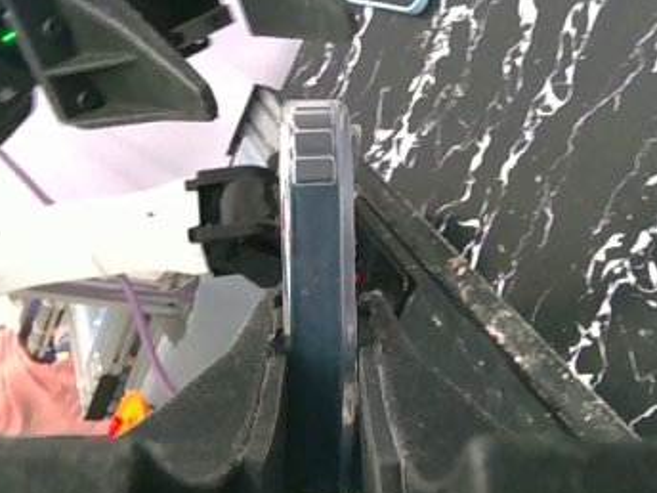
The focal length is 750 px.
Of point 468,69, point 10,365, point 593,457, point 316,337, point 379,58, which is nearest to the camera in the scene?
point 593,457

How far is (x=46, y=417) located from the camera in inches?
58.08

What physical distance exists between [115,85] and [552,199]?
30.8 cm

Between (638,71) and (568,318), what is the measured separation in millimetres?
155

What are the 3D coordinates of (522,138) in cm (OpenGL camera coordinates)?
(13.5, 7.5, -51.6)

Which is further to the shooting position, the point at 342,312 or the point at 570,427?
the point at 570,427

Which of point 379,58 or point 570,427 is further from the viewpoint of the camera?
point 379,58

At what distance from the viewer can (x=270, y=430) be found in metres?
0.084

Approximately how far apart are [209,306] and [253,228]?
1.220ft

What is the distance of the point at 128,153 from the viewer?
34.58 inches

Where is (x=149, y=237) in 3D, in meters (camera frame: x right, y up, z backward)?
(-0.137, 0.007, -0.579)

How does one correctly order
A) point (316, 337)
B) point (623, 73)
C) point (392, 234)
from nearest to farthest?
1. point (316, 337)
2. point (623, 73)
3. point (392, 234)

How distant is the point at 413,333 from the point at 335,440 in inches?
18.92

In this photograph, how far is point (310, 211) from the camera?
0.372ft

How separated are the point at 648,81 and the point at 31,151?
0.656 meters

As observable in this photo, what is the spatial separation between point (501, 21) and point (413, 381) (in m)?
0.505

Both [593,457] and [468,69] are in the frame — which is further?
[468,69]

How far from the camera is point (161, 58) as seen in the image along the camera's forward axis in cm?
24.7

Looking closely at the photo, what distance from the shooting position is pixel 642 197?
16.81 inches

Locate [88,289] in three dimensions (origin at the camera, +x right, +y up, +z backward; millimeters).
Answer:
(-289, -51, -911)

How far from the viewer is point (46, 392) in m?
1.462

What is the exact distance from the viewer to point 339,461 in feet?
0.370

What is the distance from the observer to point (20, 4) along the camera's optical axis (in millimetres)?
263
